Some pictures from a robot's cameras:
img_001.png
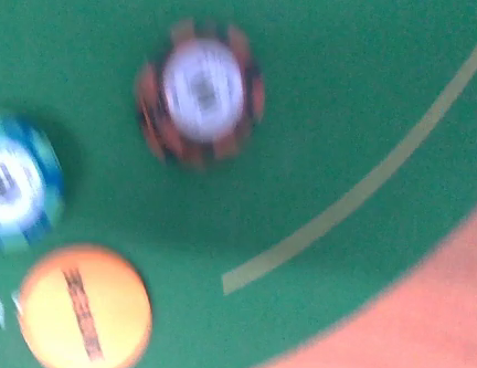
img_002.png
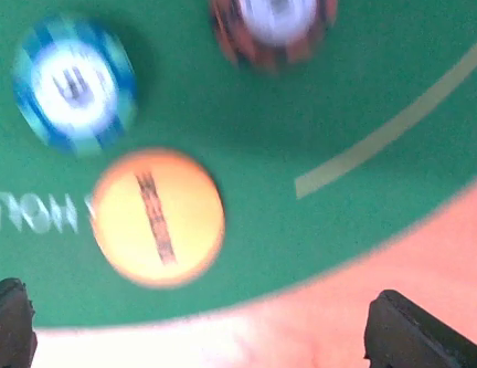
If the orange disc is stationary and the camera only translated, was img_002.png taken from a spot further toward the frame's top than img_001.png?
no

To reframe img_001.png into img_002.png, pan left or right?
left

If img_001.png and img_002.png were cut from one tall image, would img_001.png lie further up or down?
up

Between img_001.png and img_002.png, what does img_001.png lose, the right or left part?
left

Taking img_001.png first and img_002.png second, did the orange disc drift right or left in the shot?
right

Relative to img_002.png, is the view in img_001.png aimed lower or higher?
higher

